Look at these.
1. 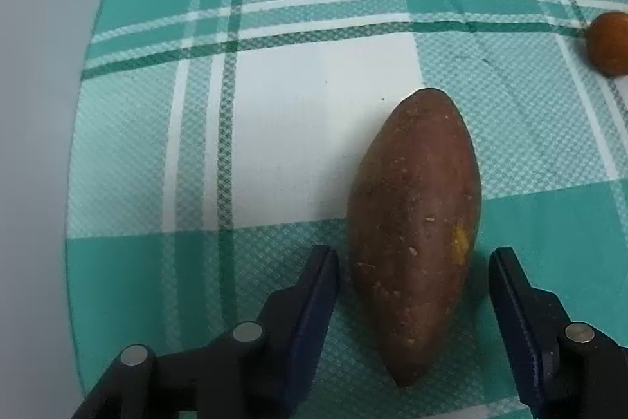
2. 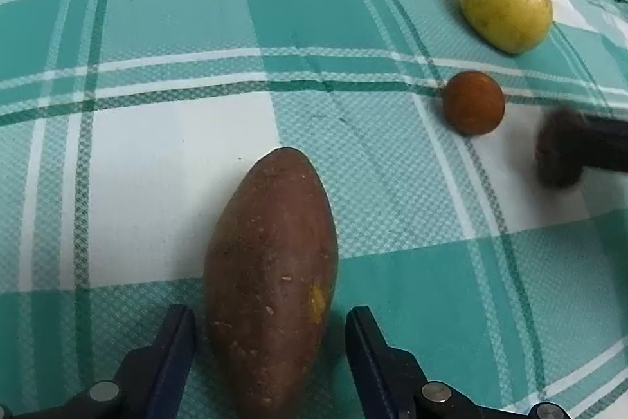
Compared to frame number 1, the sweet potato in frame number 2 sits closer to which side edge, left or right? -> left
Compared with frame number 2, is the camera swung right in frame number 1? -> no
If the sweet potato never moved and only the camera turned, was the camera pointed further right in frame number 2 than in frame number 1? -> yes
